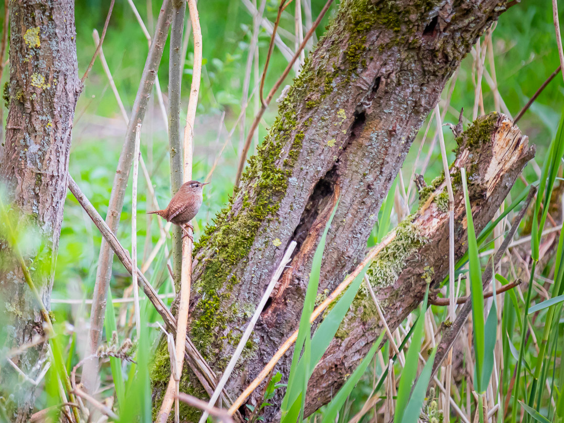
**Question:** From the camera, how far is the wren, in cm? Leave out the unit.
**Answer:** 85.5

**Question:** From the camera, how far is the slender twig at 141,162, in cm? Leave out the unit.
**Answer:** 91.0

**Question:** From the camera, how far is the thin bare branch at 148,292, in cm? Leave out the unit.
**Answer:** 65.7

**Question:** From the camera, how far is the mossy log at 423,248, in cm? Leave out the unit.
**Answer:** 78.9

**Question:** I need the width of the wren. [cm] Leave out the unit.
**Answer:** 4.4

